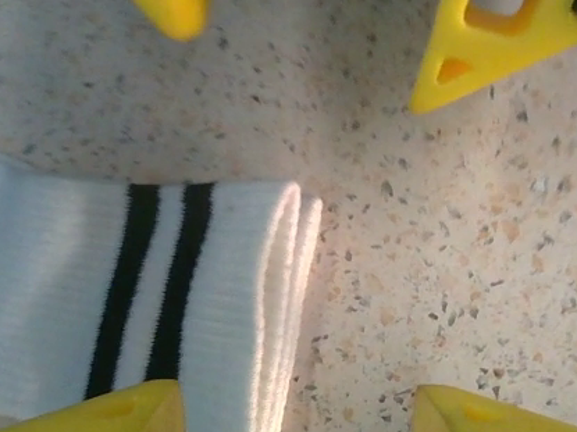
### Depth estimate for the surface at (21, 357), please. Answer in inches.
6.5 inches

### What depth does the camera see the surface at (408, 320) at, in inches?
5.4 inches

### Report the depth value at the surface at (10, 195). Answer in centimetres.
17.7 centimetres

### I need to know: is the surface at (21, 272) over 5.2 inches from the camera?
yes

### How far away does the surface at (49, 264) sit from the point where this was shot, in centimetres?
16.9 centimetres

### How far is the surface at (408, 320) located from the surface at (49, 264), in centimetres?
11.0 centimetres

